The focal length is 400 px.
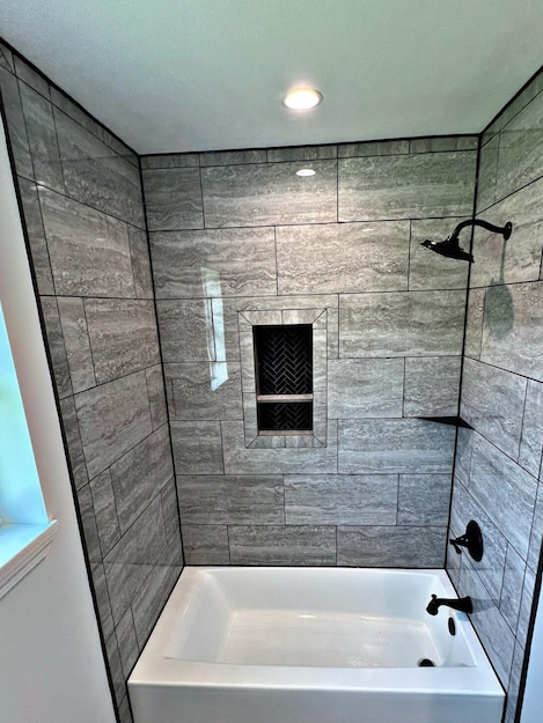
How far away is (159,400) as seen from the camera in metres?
2.12

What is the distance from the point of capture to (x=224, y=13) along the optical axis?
1.15m

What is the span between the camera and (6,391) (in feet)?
3.73

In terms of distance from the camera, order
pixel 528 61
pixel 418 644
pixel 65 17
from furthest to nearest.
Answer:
pixel 418 644 → pixel 528 61 → pixel 65 17

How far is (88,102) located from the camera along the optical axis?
1.57m

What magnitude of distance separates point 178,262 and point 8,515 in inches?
54.1

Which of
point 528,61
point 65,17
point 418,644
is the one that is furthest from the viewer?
point 418,644

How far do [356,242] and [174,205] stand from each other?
90 centimetres

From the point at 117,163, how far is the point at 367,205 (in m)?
1.12

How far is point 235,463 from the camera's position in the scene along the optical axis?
2232 millimetres

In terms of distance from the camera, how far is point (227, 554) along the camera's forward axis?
230 centimetres

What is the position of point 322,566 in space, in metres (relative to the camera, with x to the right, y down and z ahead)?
(0.31, 1.24, 2.27)

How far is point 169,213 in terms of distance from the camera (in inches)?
83.0

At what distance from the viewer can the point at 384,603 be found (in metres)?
2.18

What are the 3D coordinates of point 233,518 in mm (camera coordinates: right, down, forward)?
(-221, 936, 2275)

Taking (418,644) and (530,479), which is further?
(418,644)

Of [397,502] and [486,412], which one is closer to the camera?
[486,412]

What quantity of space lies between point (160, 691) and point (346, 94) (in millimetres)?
2417

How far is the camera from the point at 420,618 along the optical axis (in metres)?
2.11

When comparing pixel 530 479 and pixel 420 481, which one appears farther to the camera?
pixel 420 481

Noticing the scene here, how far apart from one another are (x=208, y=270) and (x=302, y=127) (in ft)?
2.43

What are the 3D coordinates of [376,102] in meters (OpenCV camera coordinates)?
(0.39, -0.93, 1.61)

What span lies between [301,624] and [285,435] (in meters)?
1.13
